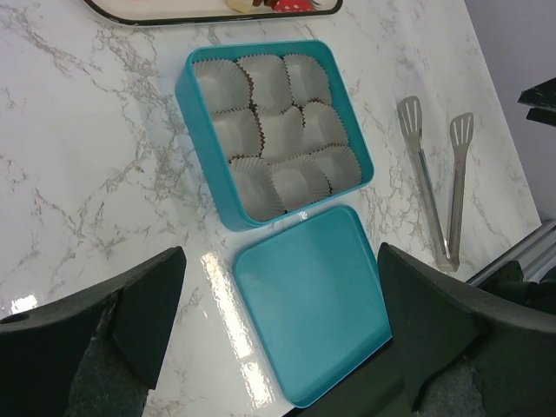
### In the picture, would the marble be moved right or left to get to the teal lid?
right

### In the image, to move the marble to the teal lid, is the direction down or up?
down

